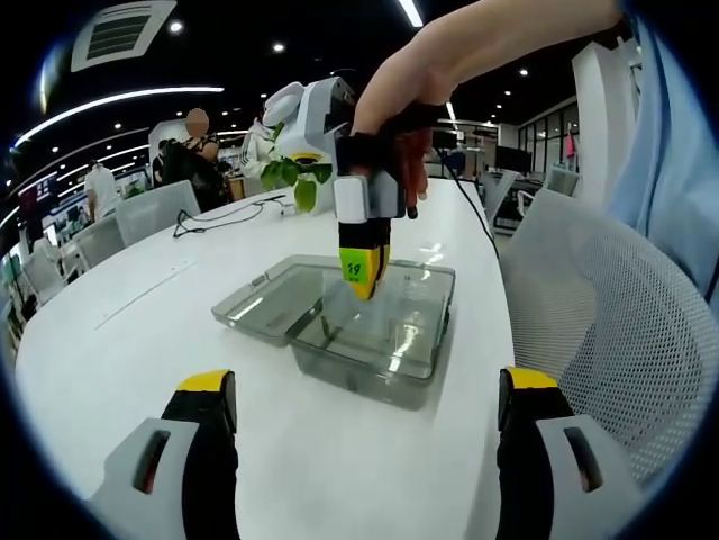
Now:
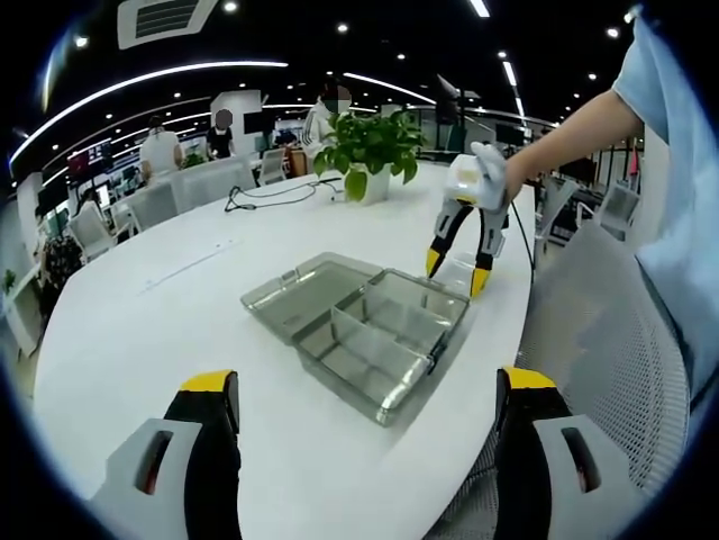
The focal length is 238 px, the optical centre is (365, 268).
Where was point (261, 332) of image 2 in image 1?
[240, 344]
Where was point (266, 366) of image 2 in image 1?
[257, 378]
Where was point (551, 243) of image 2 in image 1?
[497, 235]
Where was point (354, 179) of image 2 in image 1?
[303, 189]
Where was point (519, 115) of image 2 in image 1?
[450, 119]
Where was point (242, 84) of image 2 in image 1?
[178, 113]
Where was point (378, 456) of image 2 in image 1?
[419, 441]
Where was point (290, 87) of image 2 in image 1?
[225, 113]
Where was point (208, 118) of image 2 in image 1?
[146, 151]
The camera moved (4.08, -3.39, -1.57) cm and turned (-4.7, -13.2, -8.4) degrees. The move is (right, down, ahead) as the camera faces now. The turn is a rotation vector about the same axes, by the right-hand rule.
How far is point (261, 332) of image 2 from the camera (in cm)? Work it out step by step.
Match in image 1: (240, 344)
Lens distortion: too large to triangulate
Depth by eye ≈ 26.7 cm
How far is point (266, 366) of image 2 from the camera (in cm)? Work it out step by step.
Match in image 1: (257, 378)
Lens distortion: too large to triangulate
Depth by eye ≈ 22.5 cm
